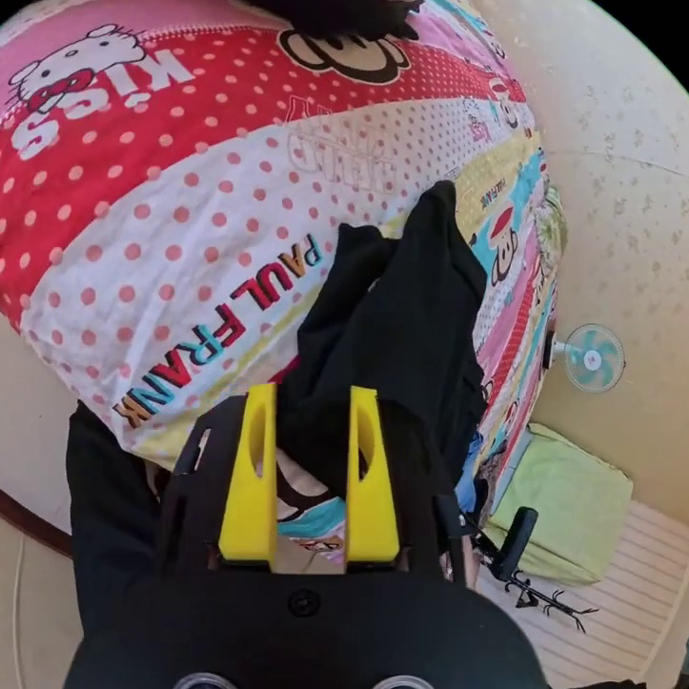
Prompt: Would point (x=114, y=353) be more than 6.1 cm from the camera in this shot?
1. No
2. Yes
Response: 2. Yes

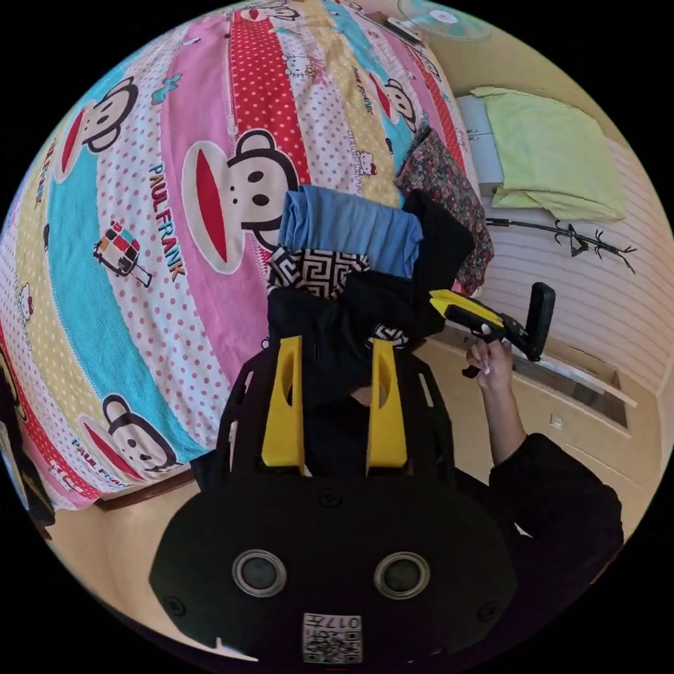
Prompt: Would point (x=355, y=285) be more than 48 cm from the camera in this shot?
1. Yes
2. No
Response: 2. No

